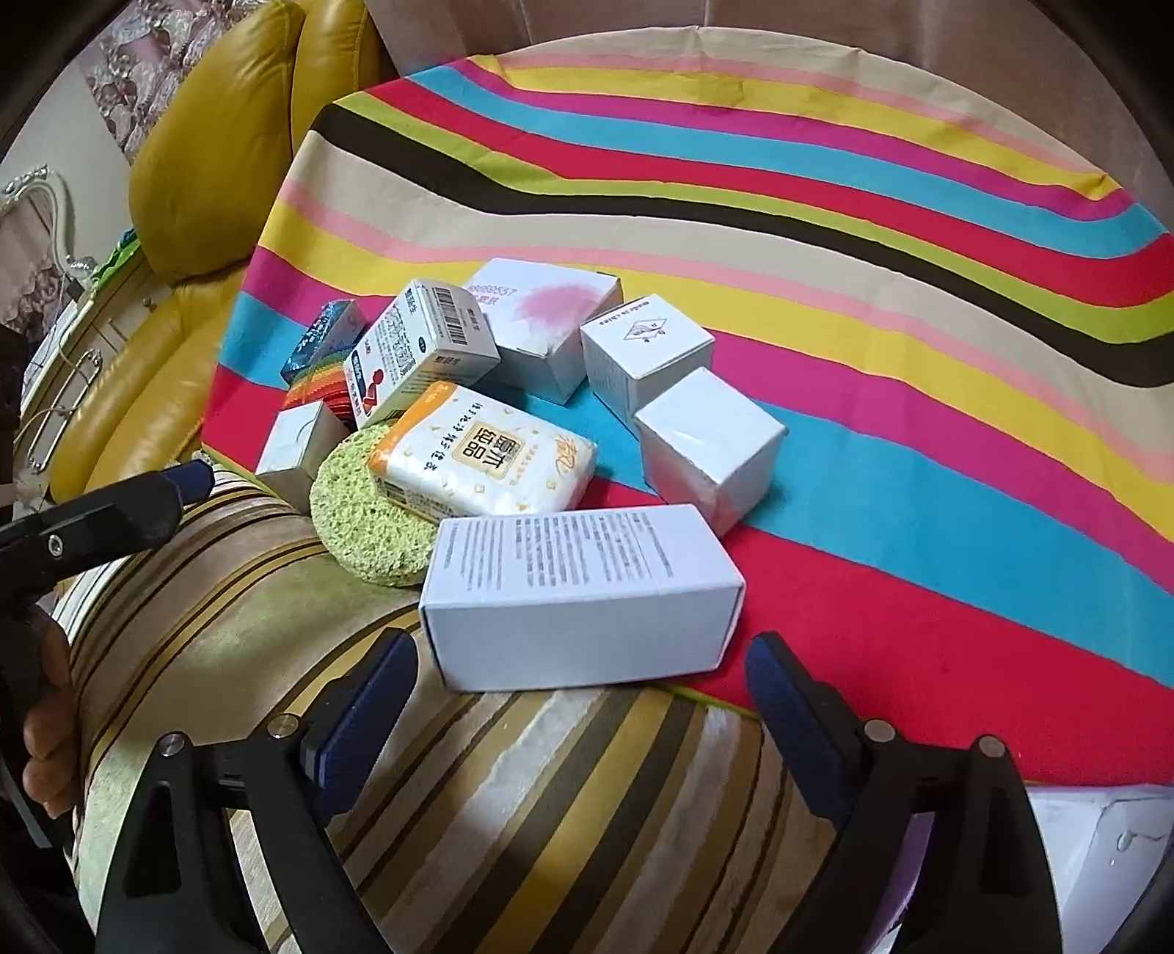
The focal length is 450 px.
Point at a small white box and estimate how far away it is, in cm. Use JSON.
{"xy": [580, 597], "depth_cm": 10.5}
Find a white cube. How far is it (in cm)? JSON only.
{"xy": [536, 306], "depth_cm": 20.3}
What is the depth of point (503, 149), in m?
0.352
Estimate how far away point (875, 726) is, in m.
0.065
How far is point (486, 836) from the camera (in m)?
0.085
